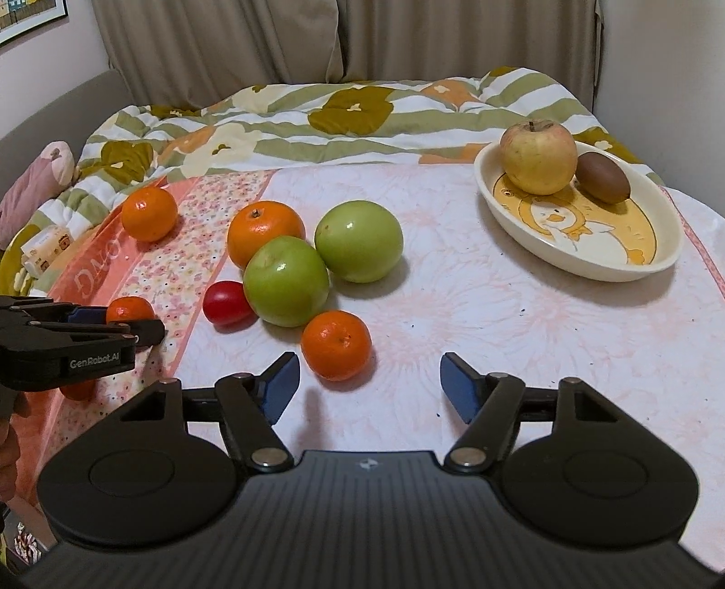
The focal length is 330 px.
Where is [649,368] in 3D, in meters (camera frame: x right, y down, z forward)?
(0.184, 0.059, 0.157)

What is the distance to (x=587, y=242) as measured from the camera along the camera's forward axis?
23.1 cm

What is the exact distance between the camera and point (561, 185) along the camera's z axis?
0.250 m

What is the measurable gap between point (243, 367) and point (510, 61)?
144.3 centimetres

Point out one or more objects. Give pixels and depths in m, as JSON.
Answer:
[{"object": "yellow apple", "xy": [538, 156], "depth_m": 0.237}, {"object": "striped blanket", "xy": [316, 122], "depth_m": 0.894}, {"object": "cream bowl", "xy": [653, 267], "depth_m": 0.169}, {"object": "big orange", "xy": [265, 233], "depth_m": 0.222}, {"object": "kiwi", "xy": [602, 177], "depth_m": 0.246}, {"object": "red tomato", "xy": [226, 302], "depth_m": 0.207}]

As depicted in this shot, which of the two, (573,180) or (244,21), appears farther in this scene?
(244,21)

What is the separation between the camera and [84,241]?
0.647 meters

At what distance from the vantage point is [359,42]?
1040mm

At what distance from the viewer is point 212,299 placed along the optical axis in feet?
0.681

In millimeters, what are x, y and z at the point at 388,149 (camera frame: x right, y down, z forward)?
(51, -298, 741)

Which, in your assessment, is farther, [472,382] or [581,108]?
[581,108]

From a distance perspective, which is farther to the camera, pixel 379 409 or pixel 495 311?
pixel 495 311

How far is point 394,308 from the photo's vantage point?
21.6 cm

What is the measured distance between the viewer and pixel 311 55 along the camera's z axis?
3.373 feet

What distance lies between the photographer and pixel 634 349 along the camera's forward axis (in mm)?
168

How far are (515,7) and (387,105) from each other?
0.779 metres

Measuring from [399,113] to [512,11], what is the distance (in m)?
0.776

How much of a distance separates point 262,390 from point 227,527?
6.2cm
